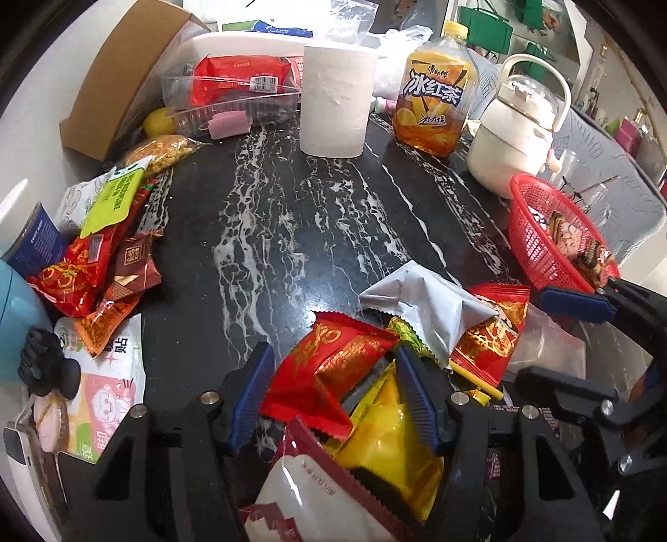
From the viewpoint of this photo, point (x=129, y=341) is 13 cm away.
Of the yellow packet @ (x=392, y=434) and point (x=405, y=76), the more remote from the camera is point (x=405, y=76).
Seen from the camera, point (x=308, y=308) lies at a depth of 16 cm.
